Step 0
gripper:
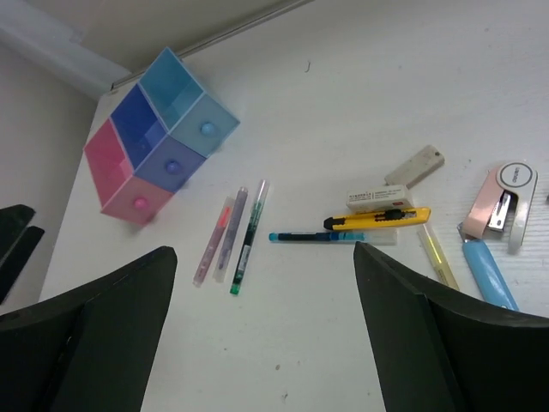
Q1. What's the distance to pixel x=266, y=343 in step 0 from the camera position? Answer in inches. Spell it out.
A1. fourteen inches

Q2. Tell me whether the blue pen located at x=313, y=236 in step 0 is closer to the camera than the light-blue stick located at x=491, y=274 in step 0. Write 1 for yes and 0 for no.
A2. 0

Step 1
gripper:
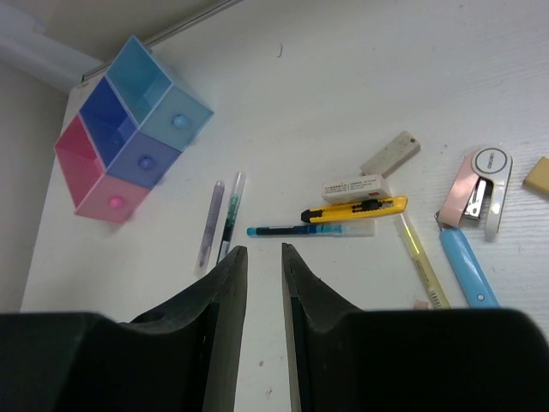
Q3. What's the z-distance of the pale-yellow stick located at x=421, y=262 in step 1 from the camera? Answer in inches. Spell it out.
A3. eleven inches

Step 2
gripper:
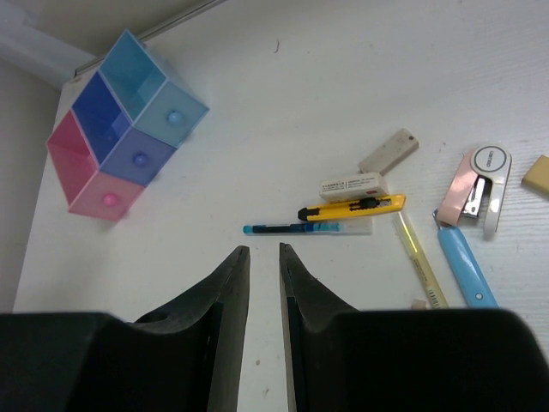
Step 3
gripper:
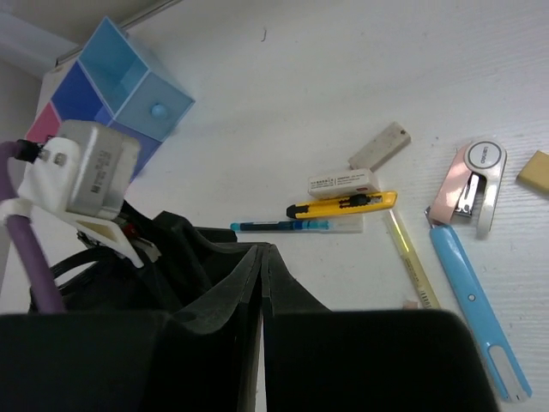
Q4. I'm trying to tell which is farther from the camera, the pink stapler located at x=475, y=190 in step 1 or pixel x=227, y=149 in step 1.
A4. pixel x=227, y=149 in step 1

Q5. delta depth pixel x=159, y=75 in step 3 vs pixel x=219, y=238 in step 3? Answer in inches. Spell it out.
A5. four inches

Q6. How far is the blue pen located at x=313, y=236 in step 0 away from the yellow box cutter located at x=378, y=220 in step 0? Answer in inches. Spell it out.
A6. three inches

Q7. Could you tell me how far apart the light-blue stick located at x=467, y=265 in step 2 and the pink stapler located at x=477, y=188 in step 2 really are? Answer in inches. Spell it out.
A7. two inches

